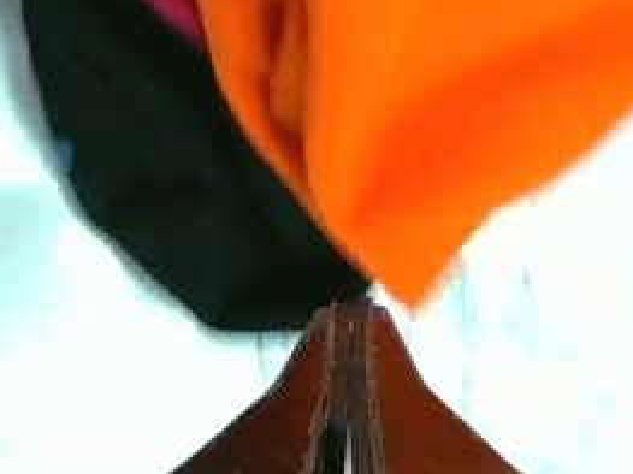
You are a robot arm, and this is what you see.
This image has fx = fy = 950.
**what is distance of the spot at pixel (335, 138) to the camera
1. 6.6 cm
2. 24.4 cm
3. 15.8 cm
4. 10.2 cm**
3

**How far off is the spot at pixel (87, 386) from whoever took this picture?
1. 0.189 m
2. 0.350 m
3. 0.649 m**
1

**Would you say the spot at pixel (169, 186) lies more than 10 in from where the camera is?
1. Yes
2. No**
2

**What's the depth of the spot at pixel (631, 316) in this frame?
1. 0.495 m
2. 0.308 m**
2

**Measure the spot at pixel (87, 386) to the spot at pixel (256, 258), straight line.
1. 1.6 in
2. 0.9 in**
1

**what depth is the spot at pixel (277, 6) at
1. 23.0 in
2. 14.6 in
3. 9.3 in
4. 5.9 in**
4

